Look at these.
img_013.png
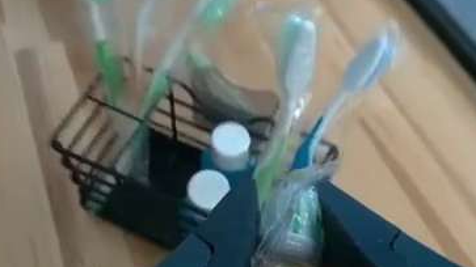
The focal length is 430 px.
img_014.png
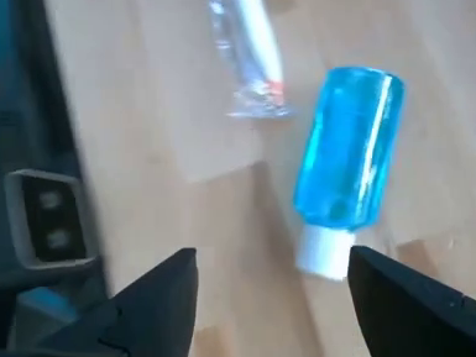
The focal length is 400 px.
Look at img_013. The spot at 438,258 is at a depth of sixty-five millimetres.
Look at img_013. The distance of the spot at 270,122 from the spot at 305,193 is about one hundred sixty-two millimetres.
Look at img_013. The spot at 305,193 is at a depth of ninety-five millimetres.
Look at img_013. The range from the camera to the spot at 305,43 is one hundred sixty-six millimetres.
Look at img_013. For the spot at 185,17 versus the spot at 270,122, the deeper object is the spot at 185,17.
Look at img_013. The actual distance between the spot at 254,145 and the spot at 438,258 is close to one hundred eighty-six millimetres.
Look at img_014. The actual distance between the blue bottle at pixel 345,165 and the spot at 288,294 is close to sixty-three millimetres.
